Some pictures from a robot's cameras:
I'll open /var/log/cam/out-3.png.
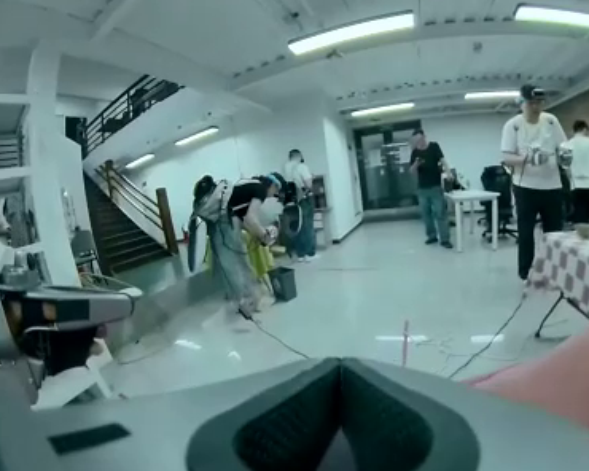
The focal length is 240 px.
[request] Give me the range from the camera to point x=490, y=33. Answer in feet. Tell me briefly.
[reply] The camera is 5.5 feet from point x=490, y=33.
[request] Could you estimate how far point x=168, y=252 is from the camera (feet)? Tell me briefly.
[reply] 14.8 feet or so.
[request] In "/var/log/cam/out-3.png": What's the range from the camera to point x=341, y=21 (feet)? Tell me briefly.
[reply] I'd estimate 6.9 feet.
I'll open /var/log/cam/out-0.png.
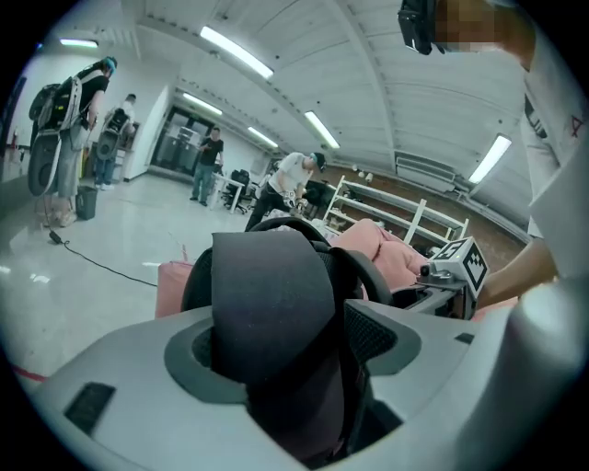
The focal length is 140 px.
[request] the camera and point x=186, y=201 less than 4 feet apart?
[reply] No
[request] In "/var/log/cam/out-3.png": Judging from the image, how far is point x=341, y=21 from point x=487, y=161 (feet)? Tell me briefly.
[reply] 13.2 feet or so.
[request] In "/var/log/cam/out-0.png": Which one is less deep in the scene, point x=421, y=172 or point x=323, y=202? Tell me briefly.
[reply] Point x=421, y=172, I think.
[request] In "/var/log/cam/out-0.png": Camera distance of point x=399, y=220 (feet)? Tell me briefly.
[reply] Roughly 8.6 feet from the viewpoint.
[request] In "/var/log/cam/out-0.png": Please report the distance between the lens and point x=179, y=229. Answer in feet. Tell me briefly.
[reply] Depth: 4.8 feet.
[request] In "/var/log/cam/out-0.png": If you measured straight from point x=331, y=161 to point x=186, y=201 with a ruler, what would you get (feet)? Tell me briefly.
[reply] Close to 14.5 feet.
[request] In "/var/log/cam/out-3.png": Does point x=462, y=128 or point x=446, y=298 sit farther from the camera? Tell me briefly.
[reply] The farther one is point x=462, y=128.
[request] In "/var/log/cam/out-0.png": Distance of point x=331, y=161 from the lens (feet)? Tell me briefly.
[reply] 14.4 feet or so.
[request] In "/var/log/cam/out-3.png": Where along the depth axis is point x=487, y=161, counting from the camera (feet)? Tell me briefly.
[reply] It's 12.7 feet away.
